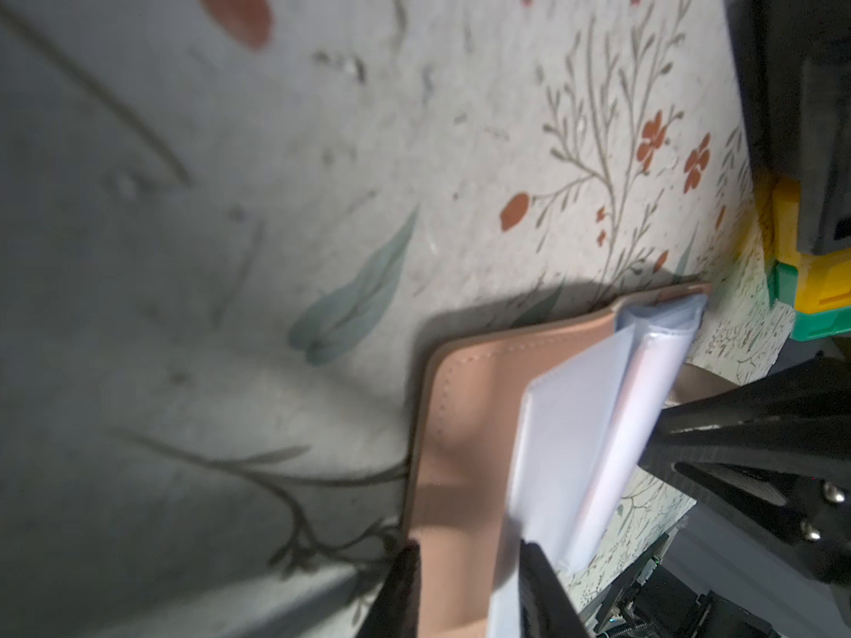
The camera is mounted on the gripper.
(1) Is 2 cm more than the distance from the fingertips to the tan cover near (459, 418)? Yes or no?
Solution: no
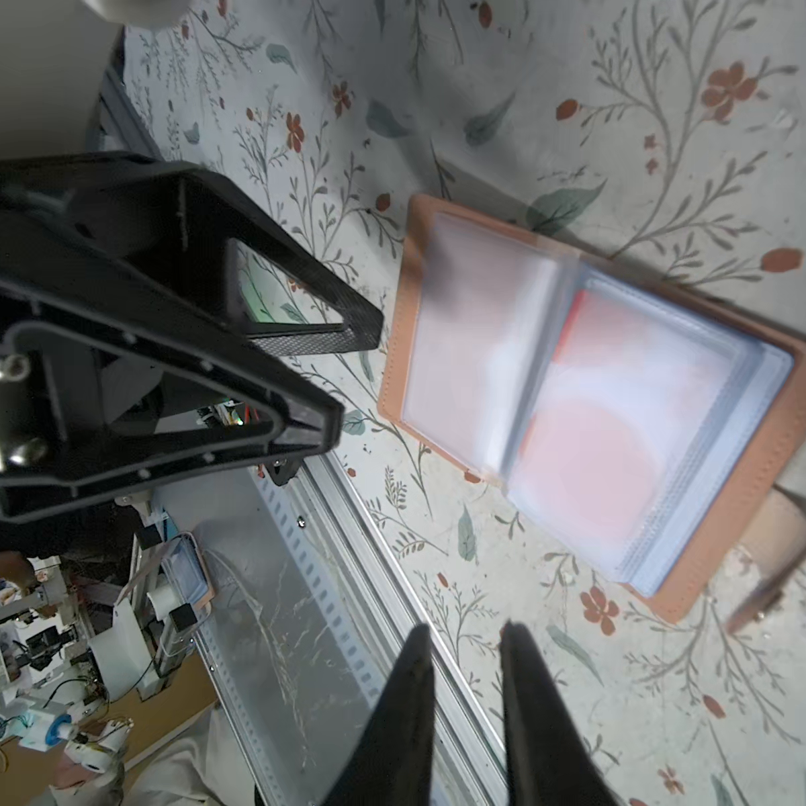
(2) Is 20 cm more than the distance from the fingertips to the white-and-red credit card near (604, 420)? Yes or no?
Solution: yes
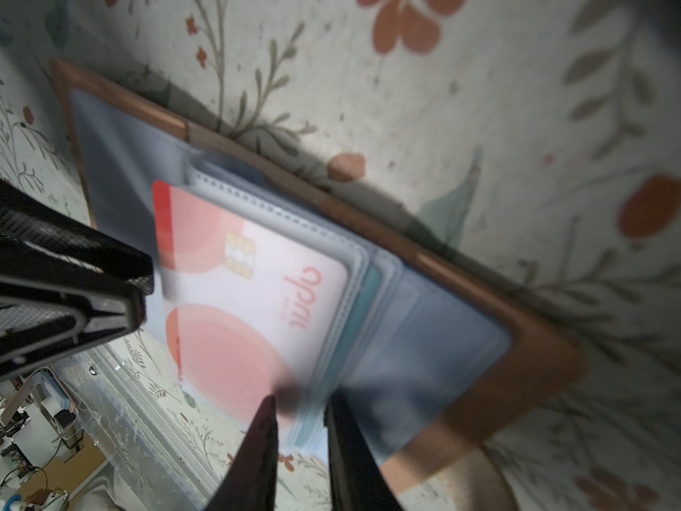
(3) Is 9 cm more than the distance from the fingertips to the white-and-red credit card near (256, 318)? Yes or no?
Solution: yes
